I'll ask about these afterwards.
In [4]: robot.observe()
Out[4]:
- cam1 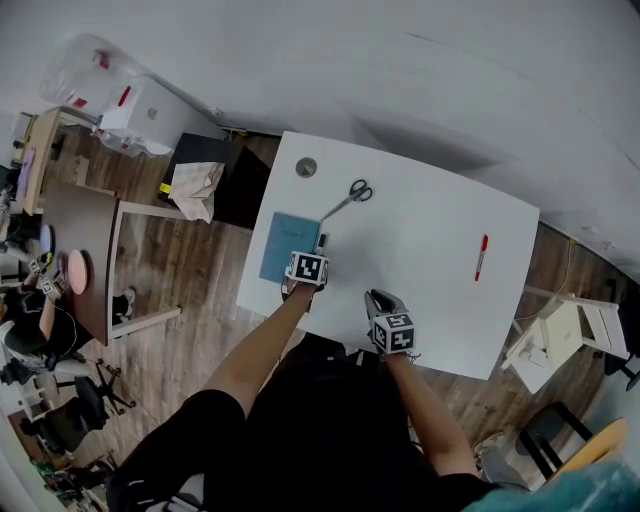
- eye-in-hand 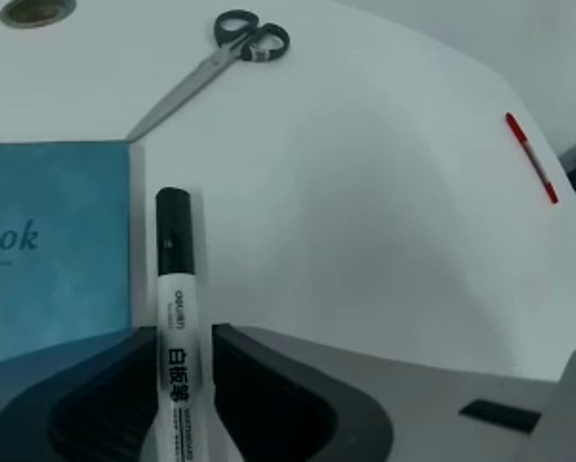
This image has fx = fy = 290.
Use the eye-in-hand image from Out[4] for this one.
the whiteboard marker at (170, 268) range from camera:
11 centimetres
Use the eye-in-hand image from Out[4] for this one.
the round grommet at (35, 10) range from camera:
13 centimetres
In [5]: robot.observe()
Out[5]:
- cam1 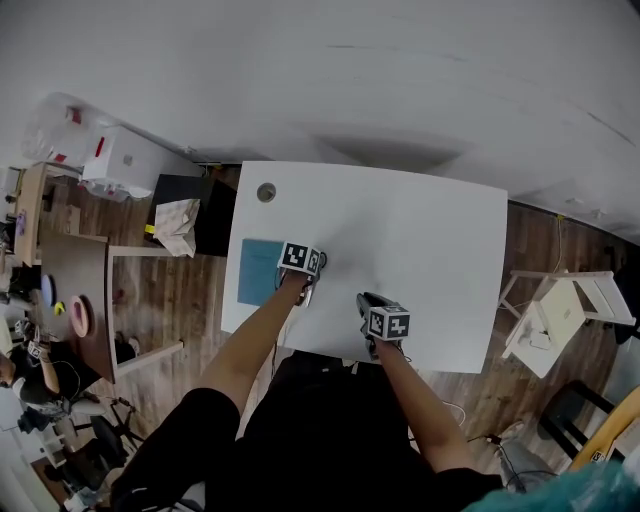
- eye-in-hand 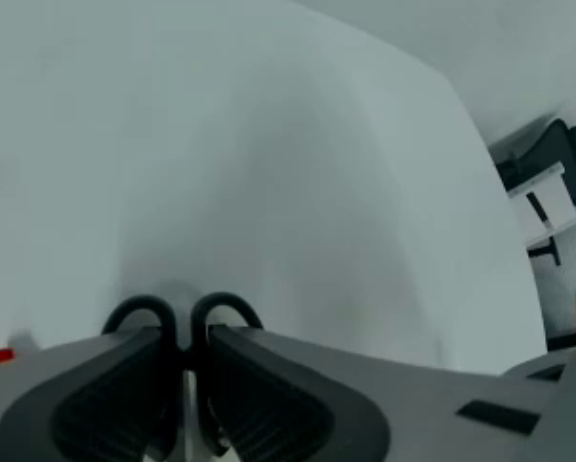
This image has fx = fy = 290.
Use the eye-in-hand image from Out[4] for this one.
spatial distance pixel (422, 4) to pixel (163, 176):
48 centimetres
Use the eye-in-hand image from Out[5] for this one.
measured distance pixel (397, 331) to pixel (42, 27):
31 centimetres
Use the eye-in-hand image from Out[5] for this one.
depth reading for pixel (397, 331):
21 centimetres
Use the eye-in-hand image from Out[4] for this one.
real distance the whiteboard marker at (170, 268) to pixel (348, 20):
36 centimetres
